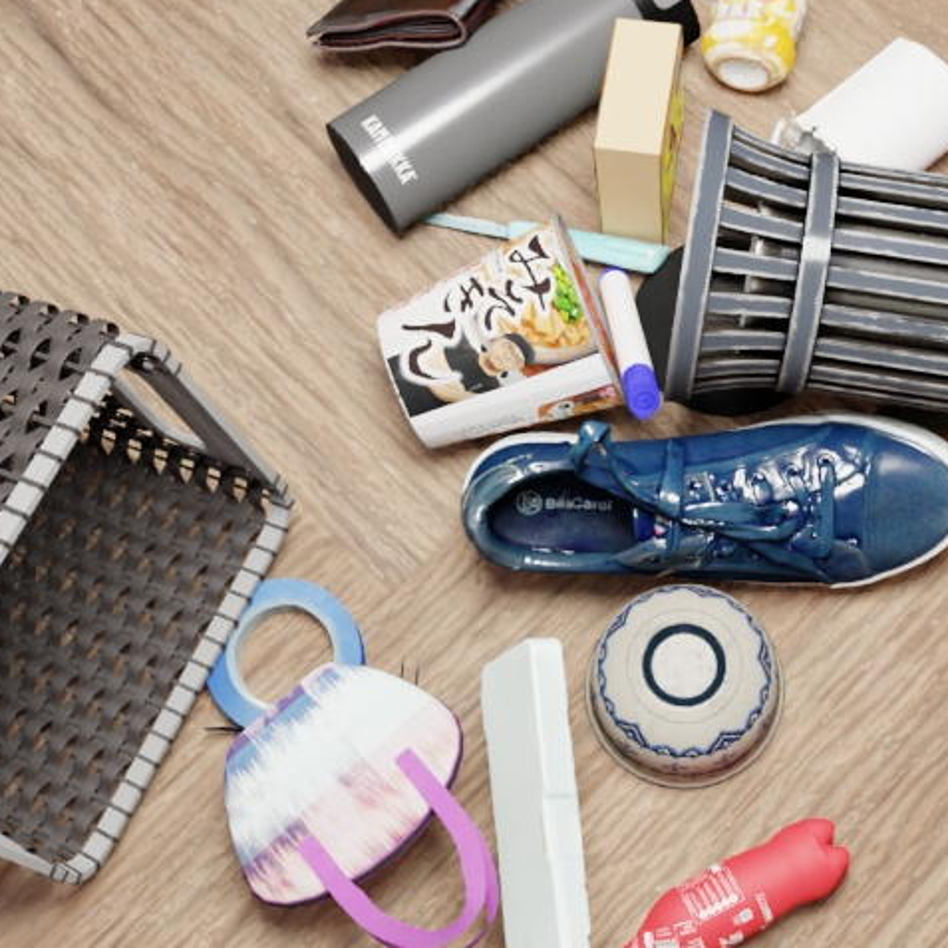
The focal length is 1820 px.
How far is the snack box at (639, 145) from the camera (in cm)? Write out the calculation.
Edges: (650, 21), (625, 237)
Actual size parallel to the image plane ≈ 13.4 cm
Size in pixels = √((650 - 625)² + (237 - 21)²) = 217 px
Depth = focal length × actual size / size in pixels = 1820 × 13.4 / 217 = 112.4 cm
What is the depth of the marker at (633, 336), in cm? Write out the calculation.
Edges: (609, 268), (649, 418)
Actual size parallel to the image plane ≈ 9.3 cm
Size in pixels = √((649 - 609)² + (418 - 268)²) = 155 px
Depth = focal length × actual size / size in pixels = 1820 × 9.3 / 155 = 109.2 cm
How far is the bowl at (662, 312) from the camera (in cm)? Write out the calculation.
Edges: (647, 275), (749, 416)
Actual size parallel to the image plane ≈ 10.7 cm
Size in pixels = √((749 - 647)² + (416 - 275)²) = 174 px
Depth = focal length × actual size / size in pixels = 1820 × 10.7 / 174 = 111.9 cm
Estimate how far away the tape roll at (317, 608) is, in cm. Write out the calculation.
Edges: (207, 687), (349, 611)
Actual size parallel to the image plane ≈ 9.4 cm
Size in pixels = √((349 - 207)² + (687 - 611)²) = 161 px
Depth = focal length × actual size / size in pixels = 1820 × 9.4 / 161 = 106.3 cm
